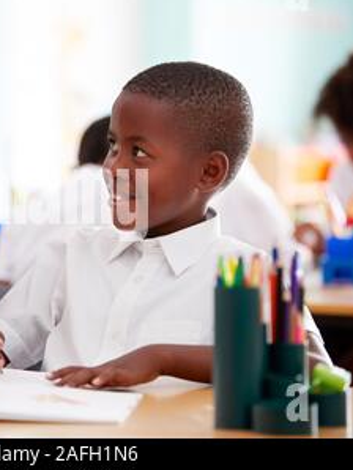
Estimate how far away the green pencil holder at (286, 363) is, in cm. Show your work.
Edge pixels: (267, 361), (306, 361)
Real size ≈ 3.5 cm
Apparent size = 306 − 267 = 39 px
Focal length ≈ 1910 px
Distance = focal length × real size / apparent size = 1910 × 3.5 / 39 = 171.4 cm
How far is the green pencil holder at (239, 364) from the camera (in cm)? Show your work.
Edge pixels: (241, 285), (238, 429)
Real size ≈ 12.7 cm
Apparent size = √((241 − 238)² + (429 − 285)²) = 144 px
Distance = focal length × real size / apparent size = 1910 × 12.7 / 144 = 168.5 cm
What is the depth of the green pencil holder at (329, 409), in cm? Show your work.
Edge pixels: (309, 400), (348, 400)
Real size ≈ 3.5 cm
Apparent size = 348 − 309 = 39 px
Distance = focal length × real size / apparent size = 1910 × 3.5 / 39 = 171.4 cm
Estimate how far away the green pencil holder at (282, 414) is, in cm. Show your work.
Edge pixels: (252, 414), (317, 414)
Real size ≈ 5.7 cm
Apparent size = 317 − 252 = 65 px
Distance = focal length × real size / apparent size = 1910 × 5.7 / 65 = 167.5 cm
